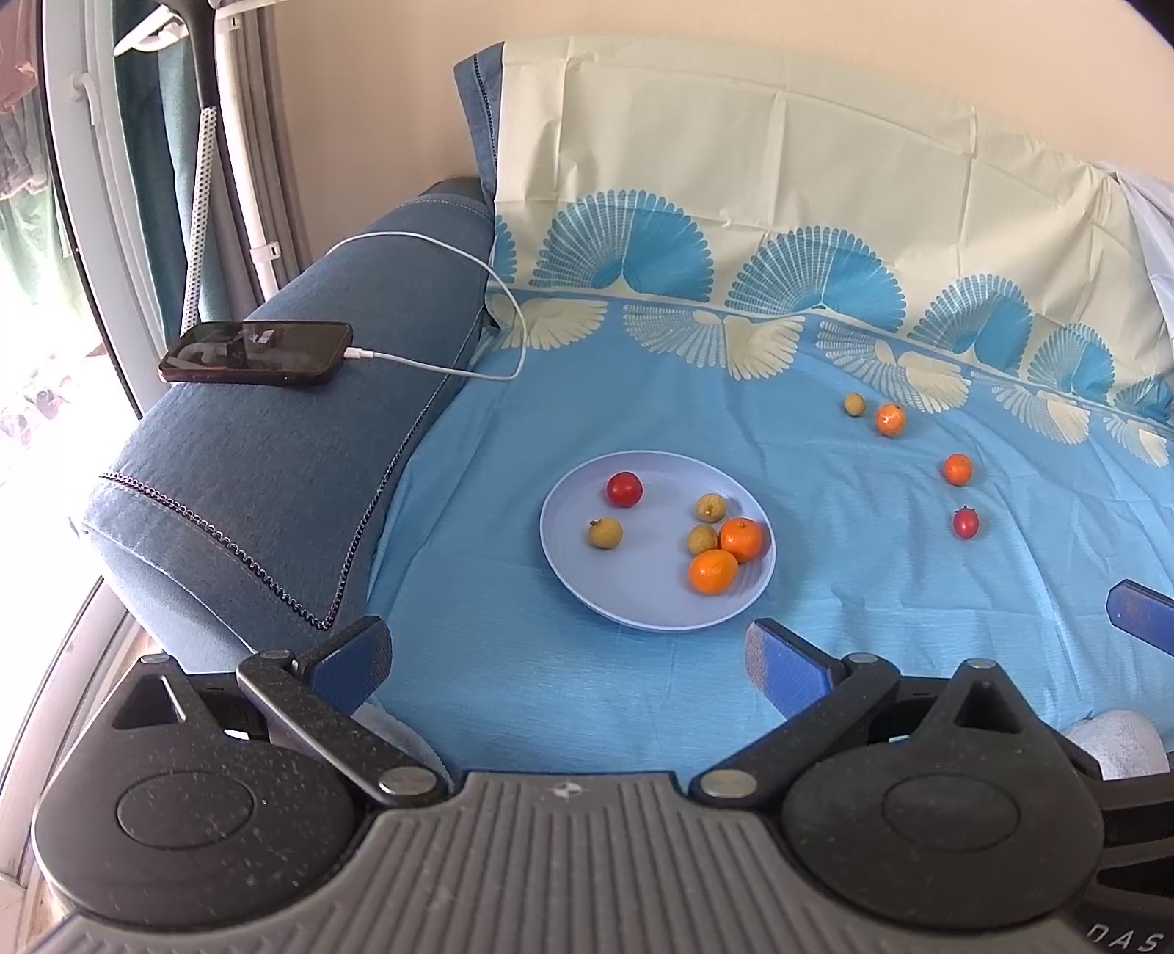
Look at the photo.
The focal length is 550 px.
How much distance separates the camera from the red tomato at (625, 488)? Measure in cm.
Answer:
Somewhere near 47.7 centimeters.
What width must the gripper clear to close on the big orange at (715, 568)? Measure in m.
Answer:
Looks like 0.039 meters.
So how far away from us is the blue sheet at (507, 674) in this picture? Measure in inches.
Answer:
14.6 inches, roughly.
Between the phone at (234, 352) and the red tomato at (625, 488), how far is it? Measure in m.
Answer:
approx 0.349 meters
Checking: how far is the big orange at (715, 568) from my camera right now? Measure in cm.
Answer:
40.6 centimeters or so.
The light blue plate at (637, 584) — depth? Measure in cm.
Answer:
42.5 centimeters or so.
